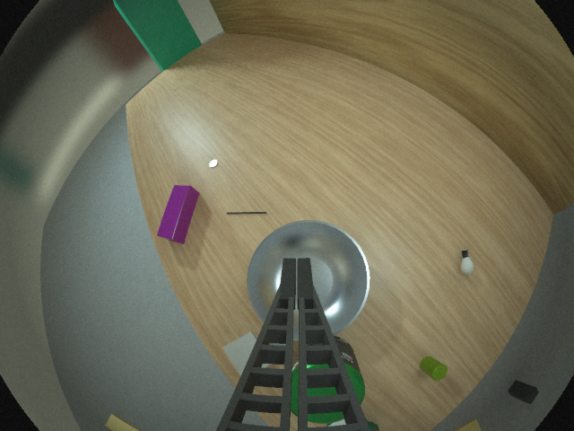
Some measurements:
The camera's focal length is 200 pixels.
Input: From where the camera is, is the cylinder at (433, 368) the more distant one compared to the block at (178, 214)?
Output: no
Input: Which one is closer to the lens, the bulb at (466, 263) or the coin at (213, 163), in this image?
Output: bulb
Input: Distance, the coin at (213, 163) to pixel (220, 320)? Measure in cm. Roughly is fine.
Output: 29
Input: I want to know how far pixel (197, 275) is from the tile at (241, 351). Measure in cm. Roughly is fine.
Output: 14
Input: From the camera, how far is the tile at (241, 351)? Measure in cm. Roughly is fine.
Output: 25
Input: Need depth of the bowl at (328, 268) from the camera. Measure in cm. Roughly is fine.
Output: 27
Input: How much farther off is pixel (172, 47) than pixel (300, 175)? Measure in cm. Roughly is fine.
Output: 39
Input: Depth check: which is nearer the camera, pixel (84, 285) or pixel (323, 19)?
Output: pixel (323, 19)
